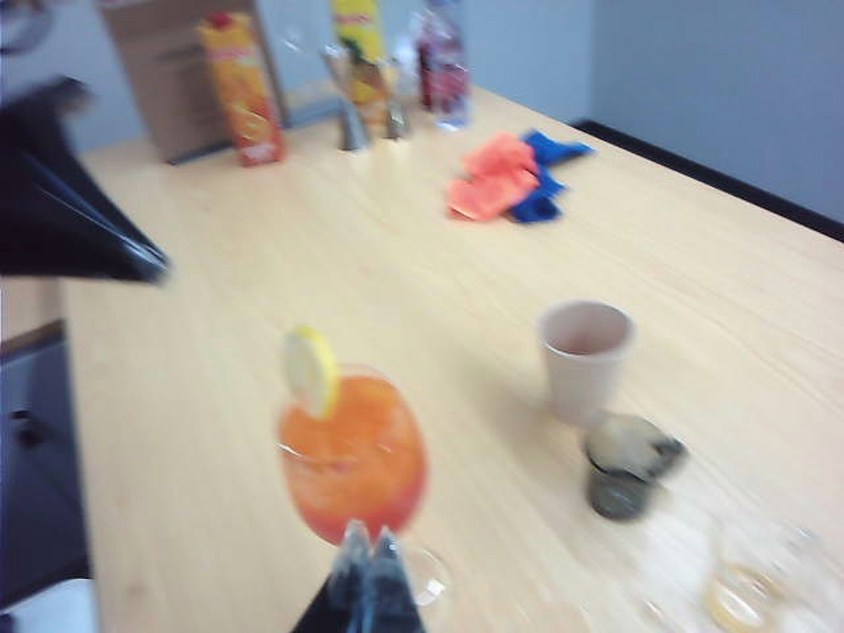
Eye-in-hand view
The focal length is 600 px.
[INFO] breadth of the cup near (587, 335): 62 mm
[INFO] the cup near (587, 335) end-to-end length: 103 mm
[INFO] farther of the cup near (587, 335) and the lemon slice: The cup
